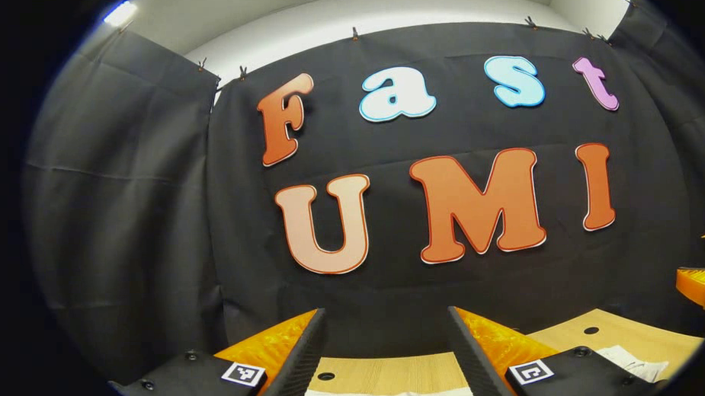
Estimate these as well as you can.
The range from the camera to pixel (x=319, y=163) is 750 mm.
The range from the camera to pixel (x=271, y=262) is 798 mm.
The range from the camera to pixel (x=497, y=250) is 546 mm.
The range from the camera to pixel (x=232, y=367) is 66 mm.
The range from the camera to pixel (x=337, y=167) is 720 mm.
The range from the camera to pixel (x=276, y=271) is 788 mm.
